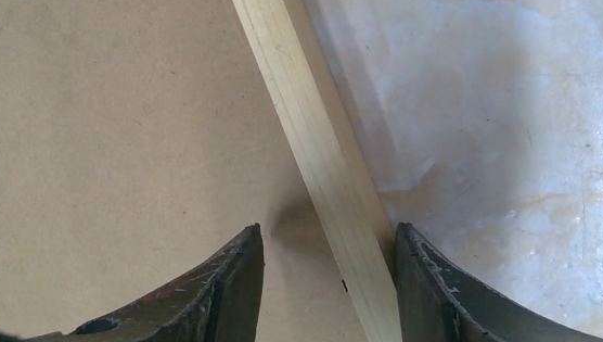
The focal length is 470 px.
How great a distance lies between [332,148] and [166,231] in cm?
8.3

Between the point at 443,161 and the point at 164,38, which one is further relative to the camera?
the point at 164,38

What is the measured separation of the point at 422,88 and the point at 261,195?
0.218 ft

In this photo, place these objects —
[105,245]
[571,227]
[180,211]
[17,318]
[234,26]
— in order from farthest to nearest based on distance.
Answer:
[17,318]
[105,245]
[180,211]
[234,26]
[571,227]

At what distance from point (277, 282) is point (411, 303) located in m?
0.07

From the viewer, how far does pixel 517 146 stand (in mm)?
129

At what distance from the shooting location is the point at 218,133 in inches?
6.65

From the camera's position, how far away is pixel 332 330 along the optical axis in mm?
166

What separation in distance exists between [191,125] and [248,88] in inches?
1.09

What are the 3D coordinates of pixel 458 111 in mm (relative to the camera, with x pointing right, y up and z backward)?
(46, 18, -134)

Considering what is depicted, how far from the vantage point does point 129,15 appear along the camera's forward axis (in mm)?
173

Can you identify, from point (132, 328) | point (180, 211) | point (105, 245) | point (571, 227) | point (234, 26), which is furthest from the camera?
point (105, 245)

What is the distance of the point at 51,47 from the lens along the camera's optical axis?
0.19 m

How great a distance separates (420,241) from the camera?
124 mm

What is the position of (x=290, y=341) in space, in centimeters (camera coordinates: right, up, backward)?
(-0.4, -6.3, -17.5)

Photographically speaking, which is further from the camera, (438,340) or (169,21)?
(169,21)

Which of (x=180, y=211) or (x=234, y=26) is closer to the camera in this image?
(x=234, y=26)

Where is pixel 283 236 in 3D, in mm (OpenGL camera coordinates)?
(-6, -23, -167)

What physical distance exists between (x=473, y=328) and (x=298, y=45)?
0.317 ft

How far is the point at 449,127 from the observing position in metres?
0.14

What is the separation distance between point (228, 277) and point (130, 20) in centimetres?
11.4

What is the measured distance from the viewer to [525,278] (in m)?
0.14

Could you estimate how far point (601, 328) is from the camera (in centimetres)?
13.0
